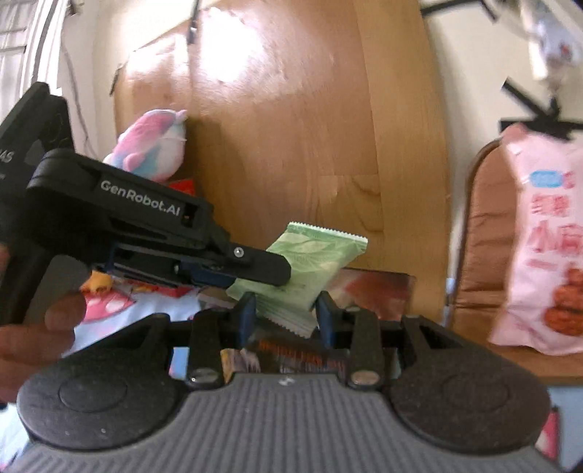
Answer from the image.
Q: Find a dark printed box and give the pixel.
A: [375, 287]
